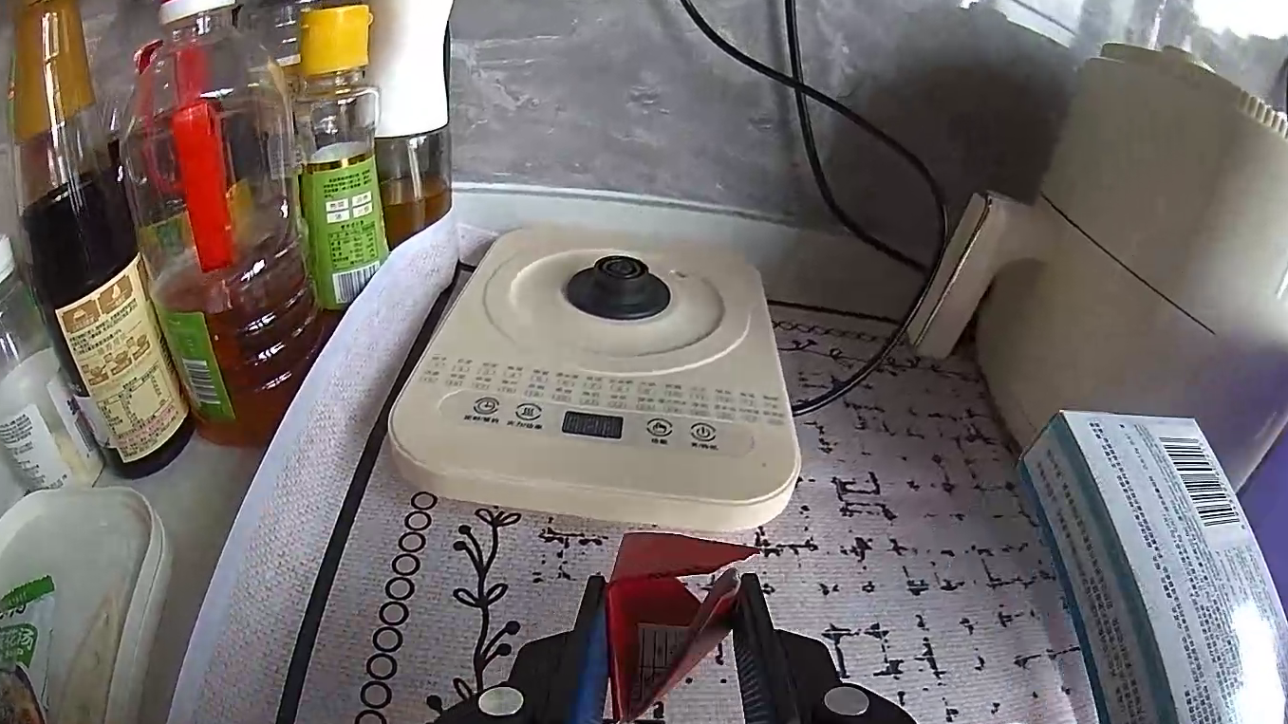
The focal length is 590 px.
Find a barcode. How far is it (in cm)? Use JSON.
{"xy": [345, 282], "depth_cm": 26.3}
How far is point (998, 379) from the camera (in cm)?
32.4
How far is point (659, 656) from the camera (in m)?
0.115
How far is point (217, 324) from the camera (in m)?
0.184
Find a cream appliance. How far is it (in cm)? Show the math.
Pixel: (598, 376)
Endpoints: (422, 354), (786, 399)
Span in pixels = sqrt((786 - 422)**2 + (399 - 354)**2) = 367 px
Actual span ~ 16.9 cm
Distance = focal length * actual span / span in pixels = 590 * 16.9 / 367 = 27.2 cm
